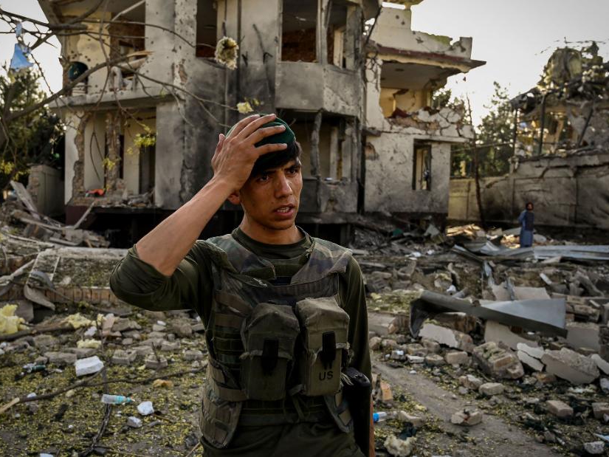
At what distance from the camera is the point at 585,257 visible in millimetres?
11806

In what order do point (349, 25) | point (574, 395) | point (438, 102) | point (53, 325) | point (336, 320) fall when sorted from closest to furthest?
point (336, 320)
point (574, 395)
point (53, 325)
point (349, 25)
point (438, 102)

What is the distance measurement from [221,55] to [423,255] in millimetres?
8833

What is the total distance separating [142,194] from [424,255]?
7.88 metres

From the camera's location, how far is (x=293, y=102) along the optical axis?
477 inches

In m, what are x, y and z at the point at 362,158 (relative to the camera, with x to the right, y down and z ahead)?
(1.97, -2.39, 16.68)

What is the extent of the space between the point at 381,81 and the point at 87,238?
13.1m

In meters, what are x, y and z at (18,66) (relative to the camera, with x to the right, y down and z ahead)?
(-2.68, -1.53, 4.42)

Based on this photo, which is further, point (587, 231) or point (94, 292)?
point (587, 231)

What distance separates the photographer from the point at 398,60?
54.8ft

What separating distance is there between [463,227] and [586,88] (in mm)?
6871

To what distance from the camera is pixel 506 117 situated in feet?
107

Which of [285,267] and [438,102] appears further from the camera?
[438,102]

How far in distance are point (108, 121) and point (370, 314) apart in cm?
1037

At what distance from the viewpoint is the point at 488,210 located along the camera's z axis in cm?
2144

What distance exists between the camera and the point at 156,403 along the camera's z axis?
3.86 meters

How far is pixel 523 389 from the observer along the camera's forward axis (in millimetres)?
4666

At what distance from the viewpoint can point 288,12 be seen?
43.0 feet

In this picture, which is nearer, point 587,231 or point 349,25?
point 349,25

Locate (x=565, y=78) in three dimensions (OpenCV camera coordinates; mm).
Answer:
(11037, -6366, 21226)

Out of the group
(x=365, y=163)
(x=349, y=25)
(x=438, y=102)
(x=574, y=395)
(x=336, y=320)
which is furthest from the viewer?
(x=438, y=102)

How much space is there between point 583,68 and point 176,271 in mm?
21942

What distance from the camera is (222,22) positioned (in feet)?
40.1
